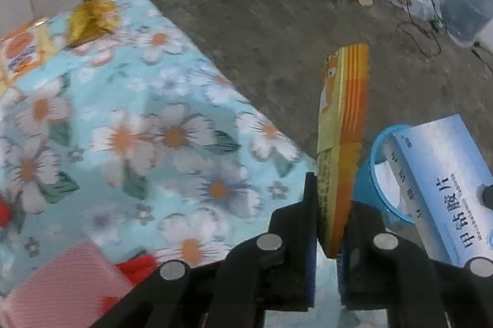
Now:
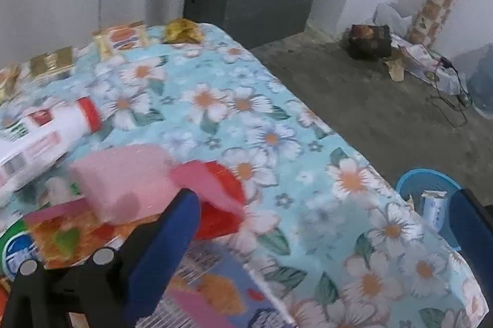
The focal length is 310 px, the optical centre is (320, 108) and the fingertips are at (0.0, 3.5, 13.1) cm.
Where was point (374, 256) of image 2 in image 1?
out of view
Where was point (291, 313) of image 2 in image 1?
out of view
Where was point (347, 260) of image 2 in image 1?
out of view
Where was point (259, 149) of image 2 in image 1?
[205, 212]
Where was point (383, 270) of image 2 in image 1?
out of view
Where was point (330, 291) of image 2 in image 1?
out of view
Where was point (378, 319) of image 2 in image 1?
out of view
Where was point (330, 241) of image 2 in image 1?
[309, 327]
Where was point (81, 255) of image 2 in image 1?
out of view
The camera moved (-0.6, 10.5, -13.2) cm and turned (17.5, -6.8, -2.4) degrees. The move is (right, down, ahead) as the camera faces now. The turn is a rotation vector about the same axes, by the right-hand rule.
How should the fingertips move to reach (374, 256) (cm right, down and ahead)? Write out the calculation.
In image 1: out of view, so can't triangulate
Depth ≈ 25.9 cm
Right of the camera ≈ 4.9 cm
Down from the camera ≈ 13.7 cm
Offset = (right, down, depth) - fingertips = (4.9, 13.7, 25.9) - (0.0, 3.5, 13.1) = (4.9, 10.2, 12.8) cm
Would the fingertips close on that exact spot? no
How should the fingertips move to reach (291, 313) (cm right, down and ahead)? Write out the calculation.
In image 1: out of view, so can't triangulate
Depth ≈ 20.3 cm
Right of the camera ≈ -2.3 cm
Down from the camera ≈ 16.0 cm
Offset = (right, down, depth) - fingertips = (-2.3, 16.0, 20.3) - (0.0, 3.5, 13.1) = (-2.3, 12.5, 7.2) cm
Would the fingertips close on that exact spot? no
